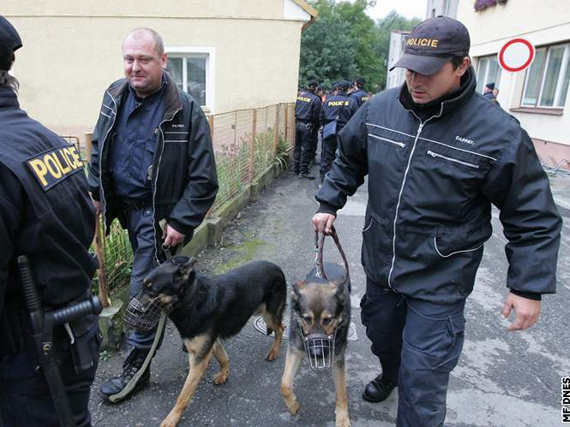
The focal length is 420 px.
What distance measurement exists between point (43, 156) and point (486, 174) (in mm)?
1848

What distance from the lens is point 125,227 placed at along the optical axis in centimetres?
306

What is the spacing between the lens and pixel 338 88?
33.2 feet

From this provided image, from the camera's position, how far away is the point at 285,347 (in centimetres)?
364

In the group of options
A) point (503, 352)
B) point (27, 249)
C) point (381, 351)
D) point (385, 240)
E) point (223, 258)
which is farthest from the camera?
point (223, 258)

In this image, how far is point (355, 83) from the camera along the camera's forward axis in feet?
38.7

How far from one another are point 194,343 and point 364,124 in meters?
1.72

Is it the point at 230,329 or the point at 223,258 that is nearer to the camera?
the point at 230,329

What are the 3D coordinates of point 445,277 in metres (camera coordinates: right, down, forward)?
(0.82, 0.33, 2.14)

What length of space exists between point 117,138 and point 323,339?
183 cm

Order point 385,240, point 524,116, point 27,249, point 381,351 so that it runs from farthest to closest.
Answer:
point 524,116 > point 381,351 > point 385,240 > point 27,249

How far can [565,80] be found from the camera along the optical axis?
38.4 feet

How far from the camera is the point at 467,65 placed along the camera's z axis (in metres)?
2.05

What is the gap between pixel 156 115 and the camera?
2716mm

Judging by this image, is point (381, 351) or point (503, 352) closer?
point (381, 351)

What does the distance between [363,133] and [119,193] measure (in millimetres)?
1659

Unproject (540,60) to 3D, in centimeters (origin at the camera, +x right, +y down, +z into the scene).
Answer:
(775, -466, 1278)

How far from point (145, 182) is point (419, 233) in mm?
1723

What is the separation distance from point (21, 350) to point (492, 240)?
6370 millimetres

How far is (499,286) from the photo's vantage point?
487 cm

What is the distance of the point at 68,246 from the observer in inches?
58.4

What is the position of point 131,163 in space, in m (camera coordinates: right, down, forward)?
(-1.00, -0.32, 2.74)

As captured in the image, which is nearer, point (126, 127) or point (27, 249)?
point (27, 249)
